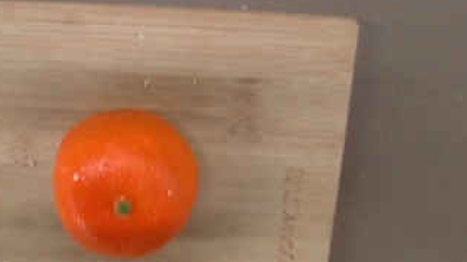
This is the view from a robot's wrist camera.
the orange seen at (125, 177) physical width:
0.071 meters
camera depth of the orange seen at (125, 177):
0.269 meters
